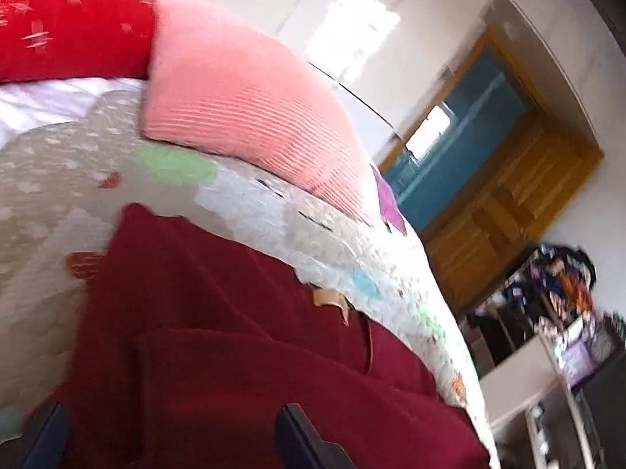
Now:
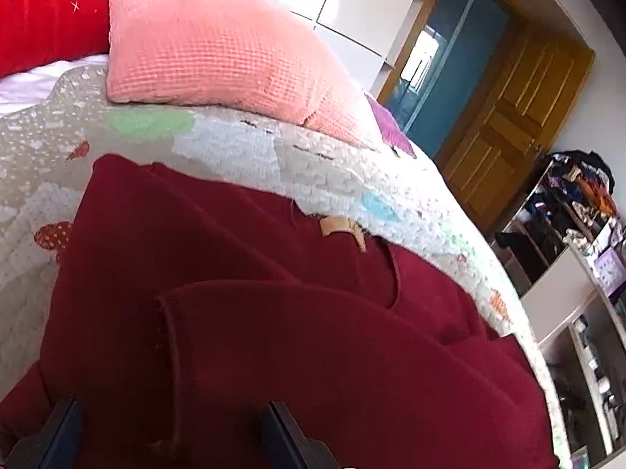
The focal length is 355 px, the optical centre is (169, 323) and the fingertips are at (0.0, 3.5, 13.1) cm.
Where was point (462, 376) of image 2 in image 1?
[420, 435]
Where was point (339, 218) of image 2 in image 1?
[331, 291]
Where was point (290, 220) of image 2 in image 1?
[289, 287]
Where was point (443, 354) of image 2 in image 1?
[405, 417]
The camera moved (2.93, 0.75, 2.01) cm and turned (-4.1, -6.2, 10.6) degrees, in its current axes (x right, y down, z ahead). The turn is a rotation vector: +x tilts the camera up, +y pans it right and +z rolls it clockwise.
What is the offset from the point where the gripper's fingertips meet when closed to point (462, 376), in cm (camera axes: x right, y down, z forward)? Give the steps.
Same point in image 1: (420, 435)
Lens distortion: too large to triangulate
Estimated depth: about 15.1 cm
Right of the camera: about 17.0 cm
Down from the camera: about 3.1 cm
Offset = (right, down, depth) - fingertips = (17.0, 3.1, 15.1) - (0.0, 3.5, 13.1) = (17.0, -0.4, 2.0) cm
Between the fingers? no
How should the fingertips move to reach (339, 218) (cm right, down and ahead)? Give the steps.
Same point in image 1: (331, 291)
Lens distortion: too large to triangulate
Estimated depth: about 25.3 cm
Right of the camera: about 13.7 cm
Down from the camera: about -8.5 cm
Offset = (right, down, depth) - fingertips = (13.7, -8.5, 25.3) - (0.0, 3.5, 13.1) = (13.7, -12.0, 12.2) cm
Between the fingers? no
